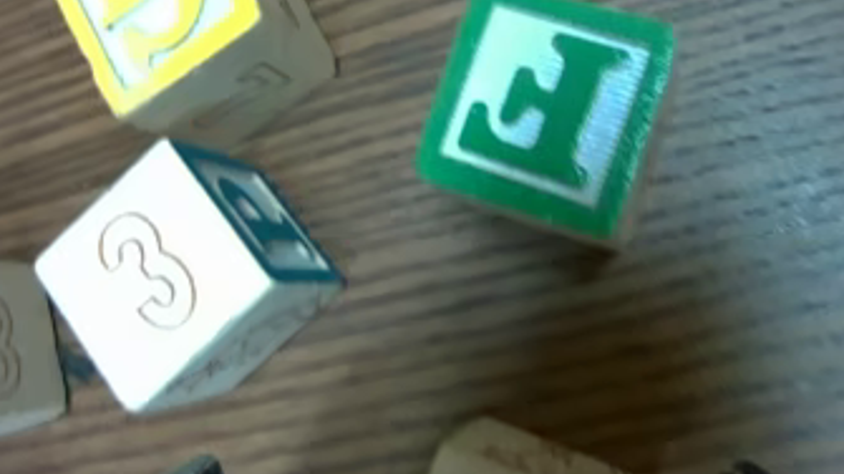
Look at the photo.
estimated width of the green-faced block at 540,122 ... 30 mm.
